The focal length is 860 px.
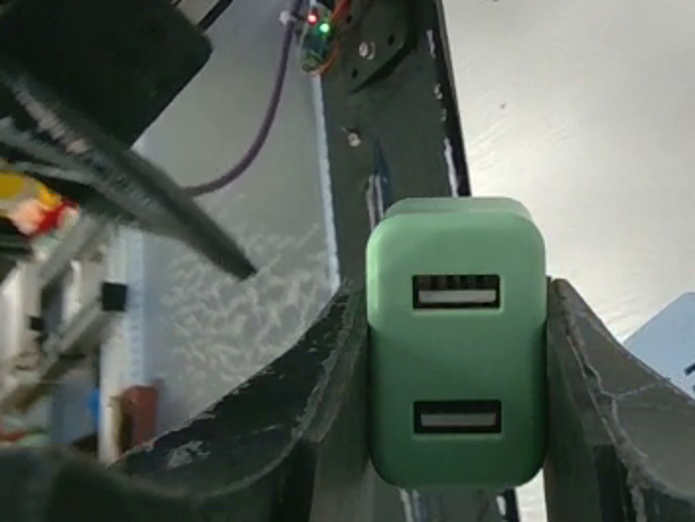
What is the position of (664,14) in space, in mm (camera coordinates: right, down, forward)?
(129, -100, 326)

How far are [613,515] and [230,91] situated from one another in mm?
671

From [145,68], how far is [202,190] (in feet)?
1.617

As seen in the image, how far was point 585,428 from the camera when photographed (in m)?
0.082

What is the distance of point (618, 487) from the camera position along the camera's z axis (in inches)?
2.55

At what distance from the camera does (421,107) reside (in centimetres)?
46.5

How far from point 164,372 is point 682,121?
54.2cm

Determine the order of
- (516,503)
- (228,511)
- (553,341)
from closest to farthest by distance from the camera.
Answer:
(228,511), (553,341), (516,503)

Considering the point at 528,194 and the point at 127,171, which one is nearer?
the point at 127,171

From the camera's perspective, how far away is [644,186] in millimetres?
329

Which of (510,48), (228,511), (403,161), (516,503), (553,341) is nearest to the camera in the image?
(228,511)

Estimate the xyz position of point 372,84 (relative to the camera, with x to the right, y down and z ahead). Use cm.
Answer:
(1.6, -10.6, 51.0)

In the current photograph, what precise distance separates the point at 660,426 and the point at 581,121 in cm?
30.0

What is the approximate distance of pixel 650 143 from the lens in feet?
1.076

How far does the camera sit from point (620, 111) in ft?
1.123

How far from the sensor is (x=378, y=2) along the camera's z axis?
1.653 feet

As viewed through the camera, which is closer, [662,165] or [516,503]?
[662,165]

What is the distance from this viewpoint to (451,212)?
122mm

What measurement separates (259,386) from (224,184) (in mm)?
606

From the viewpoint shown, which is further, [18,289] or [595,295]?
[18,289]

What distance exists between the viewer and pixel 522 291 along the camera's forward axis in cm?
11.9

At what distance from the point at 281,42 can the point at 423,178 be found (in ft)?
0.747

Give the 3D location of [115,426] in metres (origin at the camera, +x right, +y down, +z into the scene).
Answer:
(-0.182, 0.131, 0.730)
